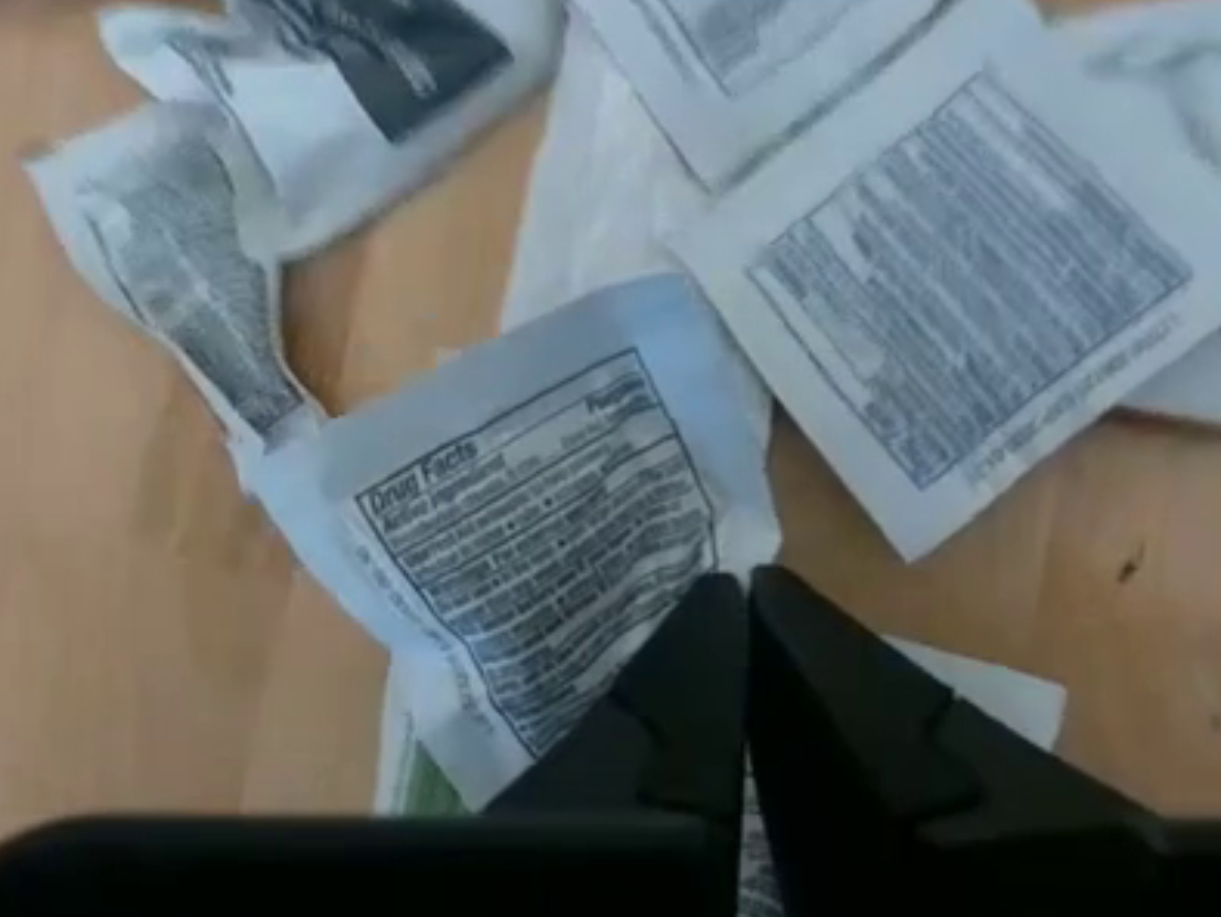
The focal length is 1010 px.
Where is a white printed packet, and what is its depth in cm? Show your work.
Location: (983, 249)
Endpoints: (786, 404), (1155, 112)
Apparent span = √((1155 − 786)² + (404 − 112)²) = 471 px
Actual span ≈ 5.2 cm
Depth = focal length × actual span / apparent span = 1010 × 5.2 / 471 = 11.2 cm
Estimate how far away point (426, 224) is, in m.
0.136
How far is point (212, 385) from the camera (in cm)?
13.5
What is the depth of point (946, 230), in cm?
11.5
